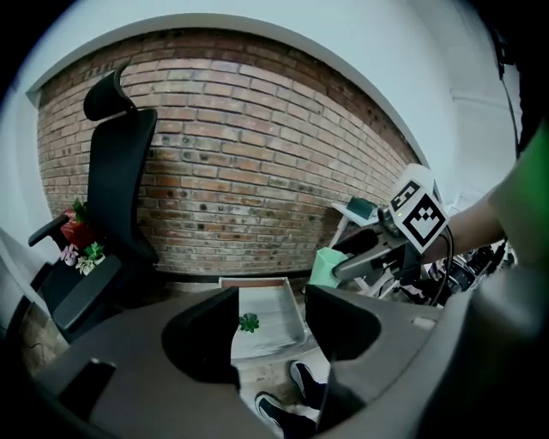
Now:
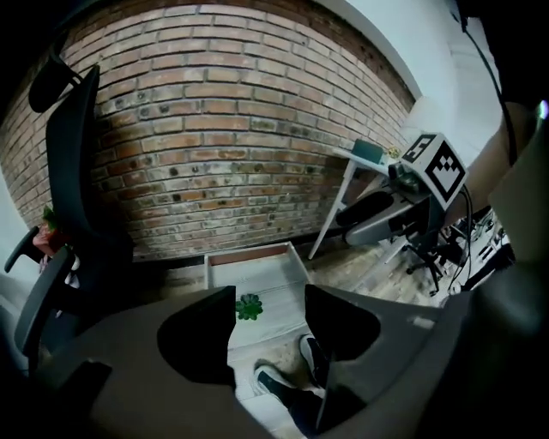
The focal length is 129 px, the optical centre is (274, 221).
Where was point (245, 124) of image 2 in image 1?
[265, 181]
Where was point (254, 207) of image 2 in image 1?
[261, 243]
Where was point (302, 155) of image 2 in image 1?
[305, 206]
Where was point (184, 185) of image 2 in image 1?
[209, 218]
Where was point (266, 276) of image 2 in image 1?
[264, 302]
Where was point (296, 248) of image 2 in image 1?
[291, 282]
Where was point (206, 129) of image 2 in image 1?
[234, 180]
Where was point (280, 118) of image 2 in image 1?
[292, 178]
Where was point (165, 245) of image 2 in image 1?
[180, 261]
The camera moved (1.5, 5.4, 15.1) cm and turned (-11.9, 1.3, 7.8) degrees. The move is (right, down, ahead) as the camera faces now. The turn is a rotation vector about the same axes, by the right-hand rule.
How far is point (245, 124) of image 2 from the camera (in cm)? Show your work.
Same point in image 1: (265, 181)
Lens distortion: too large to triangulate
Depth by eye ≈ 42.6 cm
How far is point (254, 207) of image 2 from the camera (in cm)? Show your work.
Same point in image 1: (261, 243)
Lens distortion: small
With the camera's turn undone = (261, 243) rotated by (11.9, -1.3, -7.8) degrees = (260, 218)
Disparity in y = 218 - 207 = 11 px
Pixels from centre = 218 - 221 = -3 px
Depth = (focal length * move down - pixels from centre * move ahead) / disparity = (129 * 5.4 - (-3) * 15.1) / 11 = (696.6 - (-45.3)) / 11 = 741.9 / 11 = 67.4 cm
